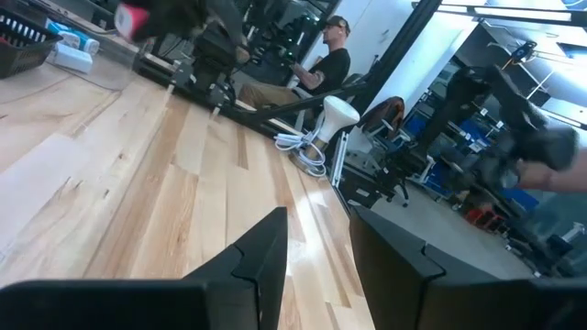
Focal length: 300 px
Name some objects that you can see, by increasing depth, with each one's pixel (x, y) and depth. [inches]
1. white desk lamp: [306, 151], 28.4 in
2. white cable: [294, 143], 29.0 in
3. brown jacket: [392, 110], 177.9 in
4. office chair: [381, 126], 181.4 in

